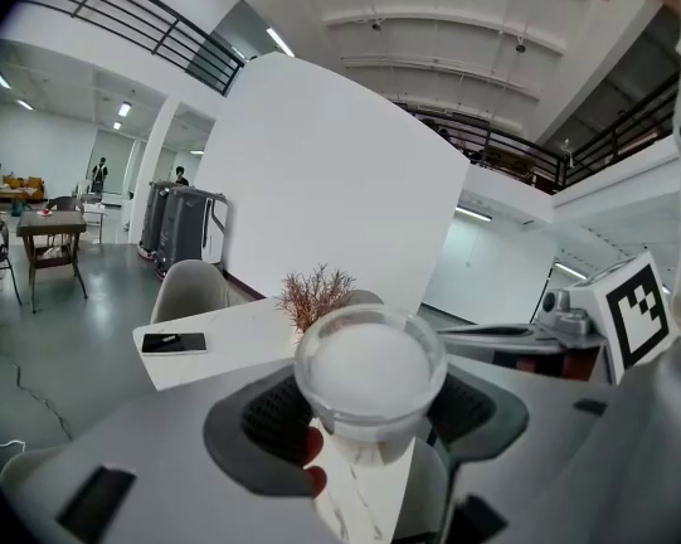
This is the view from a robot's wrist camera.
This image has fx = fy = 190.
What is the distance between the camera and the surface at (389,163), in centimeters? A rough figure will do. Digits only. 147
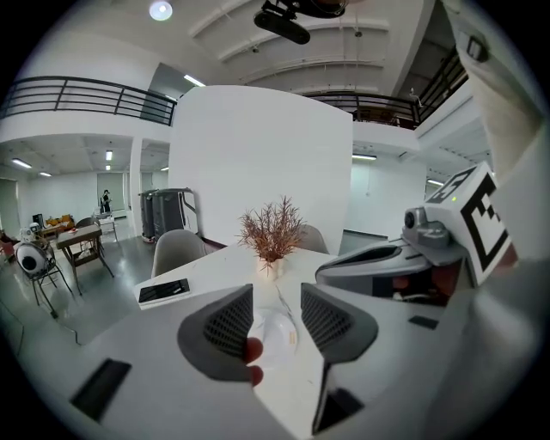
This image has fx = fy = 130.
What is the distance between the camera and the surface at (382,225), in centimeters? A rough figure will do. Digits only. 321
